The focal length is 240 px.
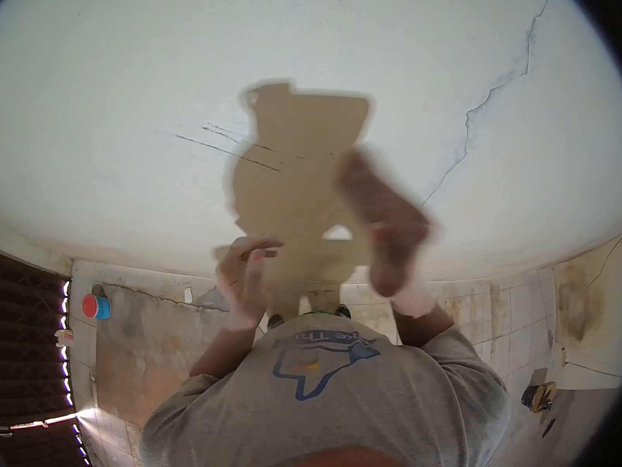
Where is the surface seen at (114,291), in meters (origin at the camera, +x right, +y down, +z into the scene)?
(-1.432, 0.440, 1.278)

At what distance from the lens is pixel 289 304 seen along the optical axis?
4.570ft

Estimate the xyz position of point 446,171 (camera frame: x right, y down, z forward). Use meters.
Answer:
(0.200, -0.089, 0.301)

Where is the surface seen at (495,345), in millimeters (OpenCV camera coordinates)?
(1518, 890, 1334)

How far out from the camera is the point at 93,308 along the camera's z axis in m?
1.043

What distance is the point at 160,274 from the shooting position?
1390mm

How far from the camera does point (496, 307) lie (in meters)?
1.421

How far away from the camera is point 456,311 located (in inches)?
55.69

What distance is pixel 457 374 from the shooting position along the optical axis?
20.4 cm

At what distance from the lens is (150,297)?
50.74 inches

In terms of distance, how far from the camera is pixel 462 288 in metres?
1.475

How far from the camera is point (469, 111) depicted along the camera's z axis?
0.621 ft
